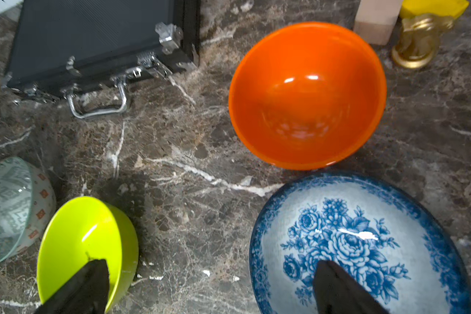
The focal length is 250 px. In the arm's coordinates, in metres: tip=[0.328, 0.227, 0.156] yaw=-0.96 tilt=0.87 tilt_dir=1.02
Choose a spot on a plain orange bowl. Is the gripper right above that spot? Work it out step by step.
Plain orange bowl: pixel (306, 98)
Where the gripper would land: (267, 244)
Gap right in the picture ~ 0.038 m
Gap up in the picture ~ 0.112 m
Picture right, in the arm's axes = (cos(yaw), sin(yaw)) = (cos(-0.96), sin(-0.96)) = (0.574, -0.819)
Picture up, in the arm's axes = (-sin(yaw), cos(yaw)) = (0.819, 0.574)
Move = gap right * picture right + gap up * picture up = 0.038 * (0.574, -0.819) + 0.112 * (0.819, 0.574) = (0.114, 0.033) m
Target = tip + move = (0.328, 0.227) + (0.114, 0.033) = (0.442, 0.260) m
Length of the move = sqrt(0.114**2 + 0.033**2) = 0.119 m
Lined up (within 0.02 m)? 0.119 >= 0.02, so no
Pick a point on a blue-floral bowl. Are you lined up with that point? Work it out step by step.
Blue-floral bowl: pixel (340, 217)
Where the gripper would land: (267, 244)
Gap right in the picture ~ 0.052 m
Gap up in the picture ~ 0.019 m
Picture right, in the arm's axes = (cos(yaw), sin(yaw)) = (cos(-0.96), sin(-0.96)) = (0.574, -0.819)
Picture up, in the arm's axes = (-sin(yaw), cos(yaw)) = (0.819, 0.574)
Move = gap right * picture right + gap up * picture up = 0.052 * (0.574, -0.819) + 0.019 * (0.819, 0.574) = (0.045, -0.032) m
Target = tip + move = (0.328, 0.227) + (0.045, -0.032) = (0.373, 0.195) m
Length of the move = sqrt(0.045**2 + (-0.032)**2) = 0.055 m
Lined up (within 0.02 m)? 0.055 >= 0.02, so no
